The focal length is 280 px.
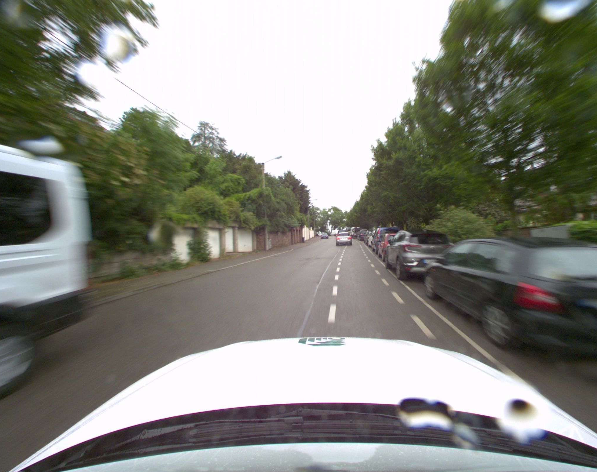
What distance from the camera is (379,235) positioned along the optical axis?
18.3 metres

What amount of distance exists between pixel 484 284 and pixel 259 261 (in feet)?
43.2

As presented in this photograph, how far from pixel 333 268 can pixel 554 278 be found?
8.51m

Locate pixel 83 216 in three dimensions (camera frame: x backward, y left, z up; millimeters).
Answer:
(-3905, 2775, 260)

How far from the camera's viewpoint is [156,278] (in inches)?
403

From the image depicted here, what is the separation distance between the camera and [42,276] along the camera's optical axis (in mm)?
3336

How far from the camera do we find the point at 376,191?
908 inches

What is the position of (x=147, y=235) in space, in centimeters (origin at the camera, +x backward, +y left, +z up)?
(-1186, 597, 4)

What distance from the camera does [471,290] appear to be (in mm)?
4319

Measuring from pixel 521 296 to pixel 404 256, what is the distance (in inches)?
206

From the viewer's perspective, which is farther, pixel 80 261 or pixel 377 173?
pixel 377 173

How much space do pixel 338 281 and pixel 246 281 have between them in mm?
2903

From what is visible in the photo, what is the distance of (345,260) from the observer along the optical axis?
14.4 m

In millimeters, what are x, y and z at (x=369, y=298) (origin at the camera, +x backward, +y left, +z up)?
(-6494, -1655, -1404)

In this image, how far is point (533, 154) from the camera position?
598cm

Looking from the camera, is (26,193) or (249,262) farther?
(249,262)

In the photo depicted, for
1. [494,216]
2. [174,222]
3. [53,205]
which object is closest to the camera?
[53,205]

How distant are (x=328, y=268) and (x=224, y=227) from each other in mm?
11451

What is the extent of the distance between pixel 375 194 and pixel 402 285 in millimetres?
15918

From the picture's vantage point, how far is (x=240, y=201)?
2775cm

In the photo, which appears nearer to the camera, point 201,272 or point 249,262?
point 201,272

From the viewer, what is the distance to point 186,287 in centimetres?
863

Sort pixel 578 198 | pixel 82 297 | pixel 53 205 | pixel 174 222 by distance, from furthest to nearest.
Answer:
pixel 174 222
pixel 578 198
pixel 82 297
pixel 53 205
